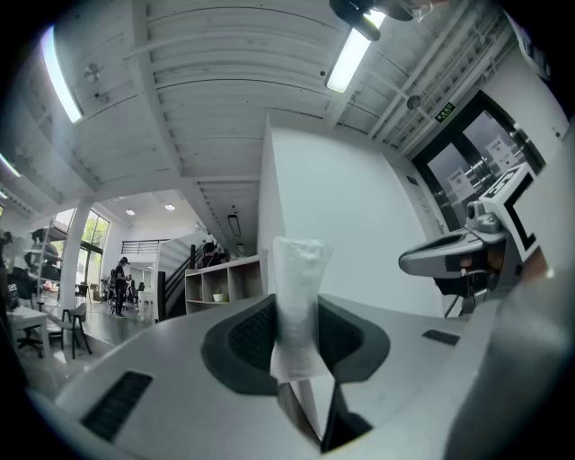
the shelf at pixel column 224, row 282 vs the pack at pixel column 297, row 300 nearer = the pack
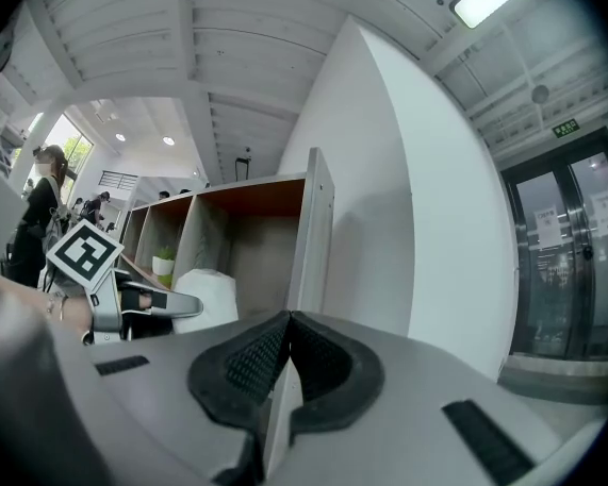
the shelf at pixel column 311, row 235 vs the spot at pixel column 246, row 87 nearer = the shelf at pixel column 311, row 235
